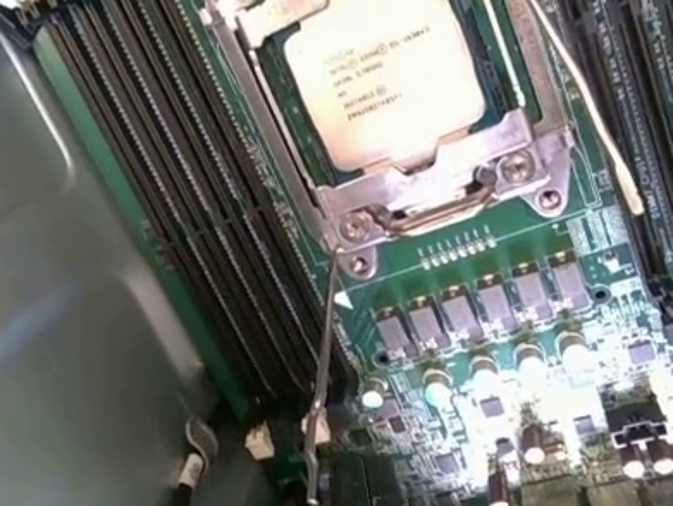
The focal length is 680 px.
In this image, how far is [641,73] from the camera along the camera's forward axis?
6.57 inches

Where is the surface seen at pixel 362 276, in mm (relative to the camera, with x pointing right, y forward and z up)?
(7, 202, -7)

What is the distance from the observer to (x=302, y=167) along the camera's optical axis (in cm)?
18.9

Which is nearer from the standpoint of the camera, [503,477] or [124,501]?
[124,501]

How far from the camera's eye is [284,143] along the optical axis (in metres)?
0.189

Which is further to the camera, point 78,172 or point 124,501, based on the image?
point 78,172

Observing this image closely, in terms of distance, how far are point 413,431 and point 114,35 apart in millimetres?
150

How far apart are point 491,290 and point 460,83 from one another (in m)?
0.057

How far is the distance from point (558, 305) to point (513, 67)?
0.223 feet

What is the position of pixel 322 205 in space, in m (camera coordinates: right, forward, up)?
(-0.004, 0.189, 0.013)

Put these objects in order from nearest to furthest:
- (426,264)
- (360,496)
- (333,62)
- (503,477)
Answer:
(360,496) < (333,62) < (426,264) < (503,477)

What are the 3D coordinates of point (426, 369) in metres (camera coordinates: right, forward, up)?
(0.028, 0.210, -0.036)

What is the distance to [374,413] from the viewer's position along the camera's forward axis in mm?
219

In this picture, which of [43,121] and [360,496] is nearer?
[360,496]

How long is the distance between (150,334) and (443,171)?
0.104 meters

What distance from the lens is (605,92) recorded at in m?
0.170

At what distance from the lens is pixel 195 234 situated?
20.5cm

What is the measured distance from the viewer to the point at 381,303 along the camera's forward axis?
0.672 ft

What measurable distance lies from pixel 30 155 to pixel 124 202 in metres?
0.031

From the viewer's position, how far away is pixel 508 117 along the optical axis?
17.1cm

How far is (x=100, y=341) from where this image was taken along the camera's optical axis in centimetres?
18.8

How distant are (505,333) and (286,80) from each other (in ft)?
0.313

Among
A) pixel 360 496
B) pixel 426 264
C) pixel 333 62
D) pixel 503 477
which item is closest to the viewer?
pixel 360 496
